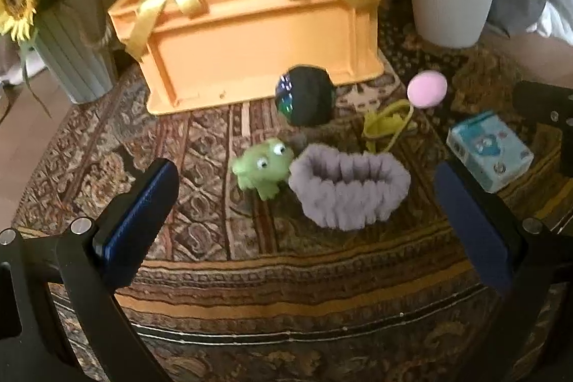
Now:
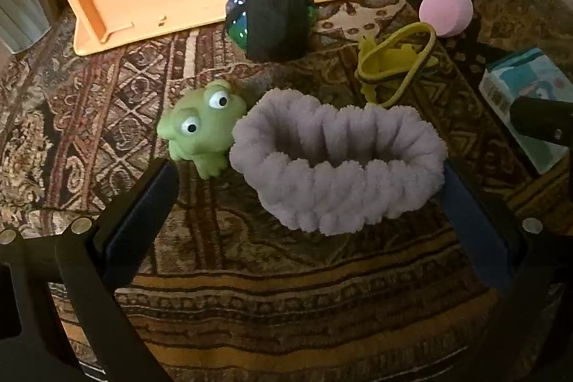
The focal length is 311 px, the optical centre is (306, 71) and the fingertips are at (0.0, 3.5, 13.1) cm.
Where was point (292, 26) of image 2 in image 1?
[322, 104]
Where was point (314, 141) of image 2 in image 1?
[335, 172]
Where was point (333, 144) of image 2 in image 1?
[346, 173]
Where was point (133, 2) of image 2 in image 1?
[200, 78]
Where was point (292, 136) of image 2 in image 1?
[322, 170]
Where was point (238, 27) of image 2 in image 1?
[285, 103]
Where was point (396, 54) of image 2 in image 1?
[389, 121]
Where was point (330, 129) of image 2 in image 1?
[344, 165]
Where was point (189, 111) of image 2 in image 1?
[261, 155]
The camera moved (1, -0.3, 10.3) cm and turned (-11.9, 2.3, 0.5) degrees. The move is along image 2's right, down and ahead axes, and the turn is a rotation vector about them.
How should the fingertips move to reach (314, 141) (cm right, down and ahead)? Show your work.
Same point in image 1: (335, 172)
Lens distortion: too large to triangulate
Depth ~ 12.0 cm
Right of the camera = (x - centre x) * depth / focal length = (314 - 306) * 12.0 / 311 = 0.3 cm
Down from the camera = (y - centre y) * depth / focal length = (141 - 71) * 12.0 / 311 = 2.7 cm
From the fingertips = (right, down, depth) - fingertips = (0.3, 2.7, 12.0) - (0.0, 3.5, 13.1) = (0.3, -0.8, -1.1) cm
Between the fingers? yes
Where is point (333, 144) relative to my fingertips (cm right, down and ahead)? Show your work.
Same point in image 1: (346, 173)
Lens distortion: too large to triangulate
Depth ~ 11.8 cm
Right of the camera = (x - centre x) * depth / focal length = (333 - 306) * 11.8 / 311 = 1.0 cm
Down from the camera = (y - centre y) * depth / focal length = (144 - 71) * 11.8 / 311 = 2.8 cm
From the fingertips = (right, down, depth) - fingertips = (1.0, 2.8, 11.8) - (0.0, 3.5, 13.1) = (1.0, -0.7, -1.3) cm
Between the fingers? yes
